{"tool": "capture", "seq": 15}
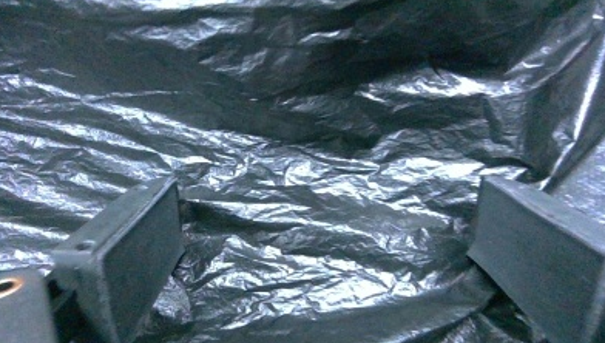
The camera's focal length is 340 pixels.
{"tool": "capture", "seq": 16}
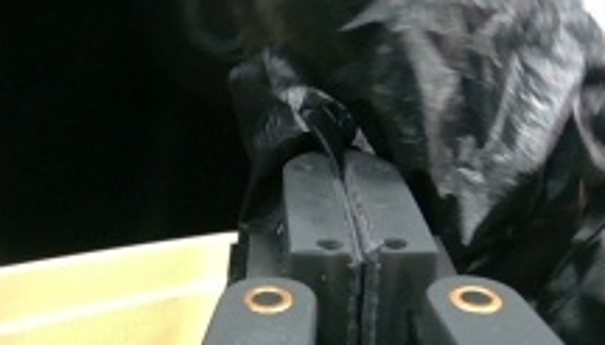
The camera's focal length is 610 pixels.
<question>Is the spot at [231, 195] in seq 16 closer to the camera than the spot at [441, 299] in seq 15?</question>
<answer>Nope.</answer>
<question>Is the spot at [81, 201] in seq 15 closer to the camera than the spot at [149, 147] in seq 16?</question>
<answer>Yep.</answer>
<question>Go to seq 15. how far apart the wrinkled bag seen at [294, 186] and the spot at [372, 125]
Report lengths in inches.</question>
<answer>1.2</answer>
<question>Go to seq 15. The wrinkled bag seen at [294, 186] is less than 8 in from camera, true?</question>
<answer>Yep.</answer>
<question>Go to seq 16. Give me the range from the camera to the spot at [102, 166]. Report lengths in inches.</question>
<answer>60.0</answer>
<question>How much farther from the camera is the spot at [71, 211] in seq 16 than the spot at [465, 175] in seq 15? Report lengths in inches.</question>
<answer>55.4</answer>
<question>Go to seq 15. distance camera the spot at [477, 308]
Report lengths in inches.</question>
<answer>3.2</answer>
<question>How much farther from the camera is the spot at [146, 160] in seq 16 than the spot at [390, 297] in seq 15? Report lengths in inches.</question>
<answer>59.4</answer>
